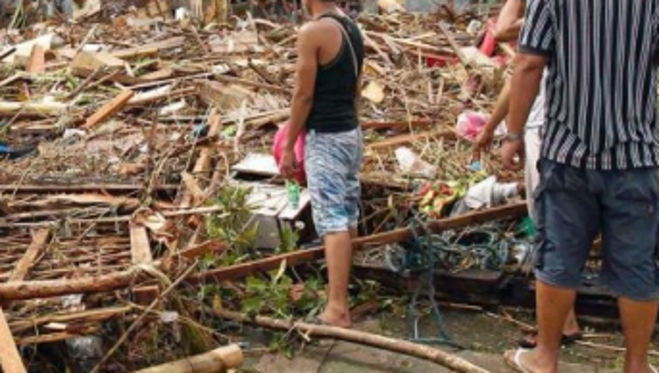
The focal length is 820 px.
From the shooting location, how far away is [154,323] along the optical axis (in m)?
3.52

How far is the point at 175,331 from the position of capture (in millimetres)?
3582

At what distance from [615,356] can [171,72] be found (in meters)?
7.05

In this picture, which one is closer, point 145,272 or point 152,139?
point 145,272

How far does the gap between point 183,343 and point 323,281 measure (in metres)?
1.36

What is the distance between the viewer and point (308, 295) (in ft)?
15.1

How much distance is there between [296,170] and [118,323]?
1.57 meters

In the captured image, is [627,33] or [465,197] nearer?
[627,33]

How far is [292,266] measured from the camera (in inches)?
188

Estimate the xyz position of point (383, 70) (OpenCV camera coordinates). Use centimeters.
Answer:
(62, -139, 997)

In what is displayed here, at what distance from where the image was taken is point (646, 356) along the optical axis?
3746 mm

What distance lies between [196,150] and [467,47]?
21.8 ft

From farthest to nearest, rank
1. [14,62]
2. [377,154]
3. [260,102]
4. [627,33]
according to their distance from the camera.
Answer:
1. [14,62]
2. [260,102]
3. [377,154]
4. [627,33]

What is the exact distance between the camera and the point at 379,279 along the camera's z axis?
4.77m

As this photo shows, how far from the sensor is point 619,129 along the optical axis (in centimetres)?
345

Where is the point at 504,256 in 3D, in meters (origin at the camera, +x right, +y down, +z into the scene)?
(0.97, 0.39, 4.89)

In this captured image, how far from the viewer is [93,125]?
7.92 metres

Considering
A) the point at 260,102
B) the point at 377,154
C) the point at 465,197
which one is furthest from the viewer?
the point at 260,102

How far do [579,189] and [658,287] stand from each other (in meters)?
0.50

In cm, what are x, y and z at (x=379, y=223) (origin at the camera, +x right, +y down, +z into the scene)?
(31, 24, 552)

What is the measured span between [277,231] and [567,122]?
1.99 metres

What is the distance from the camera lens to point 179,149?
6.31 meters

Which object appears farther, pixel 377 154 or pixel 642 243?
pixel 377 154
